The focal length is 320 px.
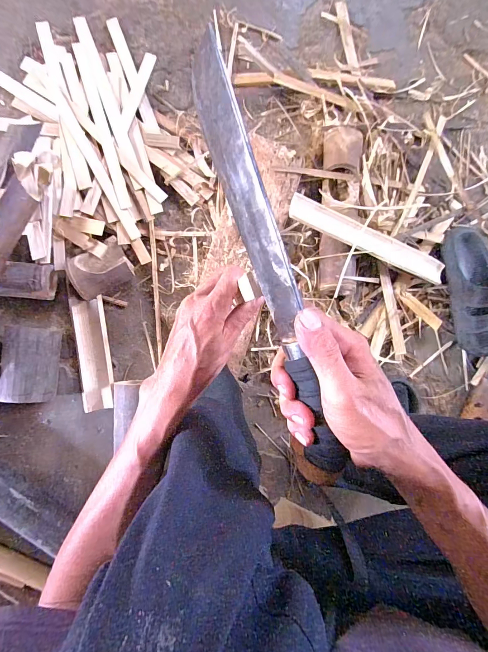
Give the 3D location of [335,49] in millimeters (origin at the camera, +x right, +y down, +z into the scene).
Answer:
(186, -561, 654)

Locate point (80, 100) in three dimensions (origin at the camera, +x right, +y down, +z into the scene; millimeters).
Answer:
(-301, -413, 591)

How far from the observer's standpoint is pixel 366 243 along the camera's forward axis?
1.882 ft

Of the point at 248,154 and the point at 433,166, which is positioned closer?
the point at 248,154

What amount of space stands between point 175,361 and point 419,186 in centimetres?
60.4

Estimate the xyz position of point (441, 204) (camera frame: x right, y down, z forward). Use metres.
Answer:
(0.397, -0.244, 0.647)

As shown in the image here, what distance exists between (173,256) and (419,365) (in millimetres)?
530

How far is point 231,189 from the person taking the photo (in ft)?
0.747

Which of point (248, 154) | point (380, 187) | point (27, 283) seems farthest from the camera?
point (380, 187)

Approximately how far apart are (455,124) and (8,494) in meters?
1.092

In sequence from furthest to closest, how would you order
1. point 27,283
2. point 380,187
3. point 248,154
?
1. point 380,187
2. point 27,283
3. point 248,154

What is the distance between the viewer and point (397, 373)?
63.4 centimetres

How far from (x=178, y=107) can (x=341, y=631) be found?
31.34 inches

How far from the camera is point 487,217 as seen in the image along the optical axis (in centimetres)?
65.2

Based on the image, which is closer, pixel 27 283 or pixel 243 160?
pixel 243 160

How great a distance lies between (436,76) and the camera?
25.25 inches

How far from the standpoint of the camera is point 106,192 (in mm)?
588

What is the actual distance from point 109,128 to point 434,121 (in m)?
0.635

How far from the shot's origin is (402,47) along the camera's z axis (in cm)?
65.7

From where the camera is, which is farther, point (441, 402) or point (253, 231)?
point (441, 402)

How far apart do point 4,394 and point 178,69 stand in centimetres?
67.8

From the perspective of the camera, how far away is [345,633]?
0.265 metres

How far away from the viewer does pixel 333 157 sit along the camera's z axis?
610 millimetres
